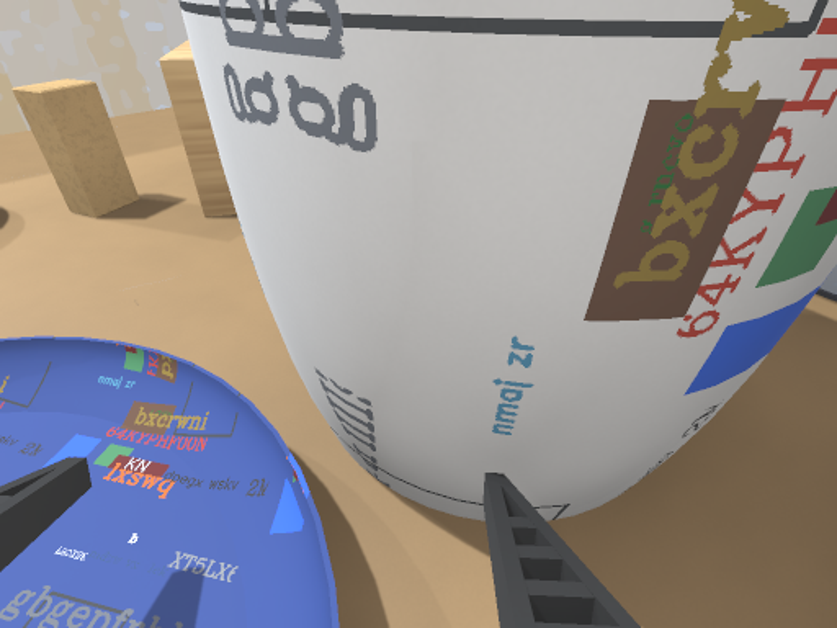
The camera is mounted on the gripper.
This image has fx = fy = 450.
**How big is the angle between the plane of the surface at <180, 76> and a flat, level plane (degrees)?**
90 deg

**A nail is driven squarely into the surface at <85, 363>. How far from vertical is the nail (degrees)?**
42 deg

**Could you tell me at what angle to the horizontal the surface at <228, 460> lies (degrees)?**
31 deg

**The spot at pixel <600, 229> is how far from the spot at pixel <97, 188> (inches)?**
11.8 inches

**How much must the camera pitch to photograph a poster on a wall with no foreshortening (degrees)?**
36 deg

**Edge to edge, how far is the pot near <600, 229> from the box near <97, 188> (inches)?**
6.9 inches

